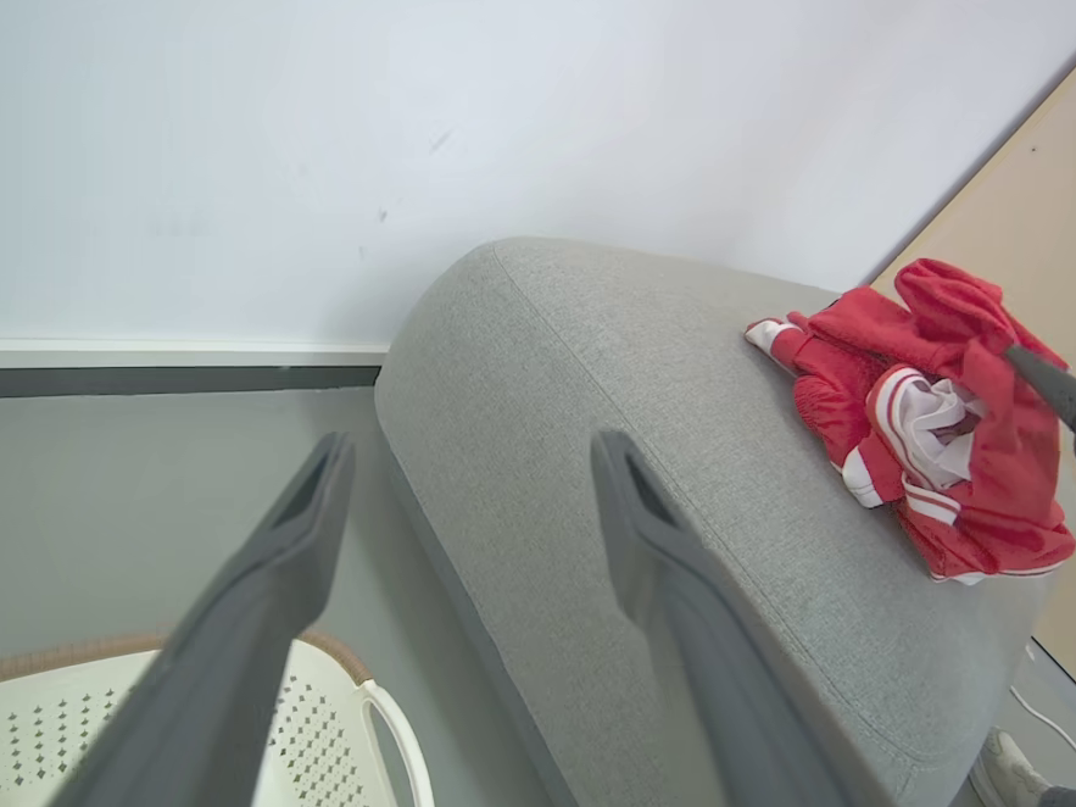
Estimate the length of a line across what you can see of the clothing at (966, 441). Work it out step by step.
Real size ≈ 23.8 cm
Edges: (863, 288), (1051, 568)
Size in the image = sqrt((1051 - 863)^2 + (568 - 288)^2) = 337 px
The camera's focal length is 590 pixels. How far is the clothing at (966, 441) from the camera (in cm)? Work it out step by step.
Distance = focal length * real size / size in the image = 590 * 23.8 / 337 = 41.7 cm
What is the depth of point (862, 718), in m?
0.332
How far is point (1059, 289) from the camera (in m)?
0.938
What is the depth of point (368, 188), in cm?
59.6
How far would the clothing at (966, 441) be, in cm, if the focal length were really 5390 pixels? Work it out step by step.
Distance = focal length * real size / size in the image = 5390 * 23.8 / 337 = 380.7 cm
